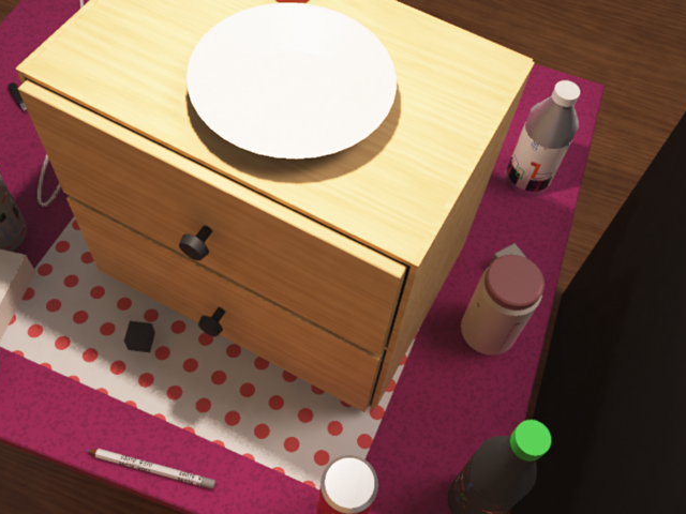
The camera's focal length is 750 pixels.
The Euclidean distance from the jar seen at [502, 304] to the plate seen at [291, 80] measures 330 mm.
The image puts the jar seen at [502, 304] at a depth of 804 mm.
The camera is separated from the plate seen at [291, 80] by 661 mm.
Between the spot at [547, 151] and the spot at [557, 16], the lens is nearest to the spot at [547, 151].
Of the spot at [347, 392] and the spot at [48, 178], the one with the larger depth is the spot at [48, 178].
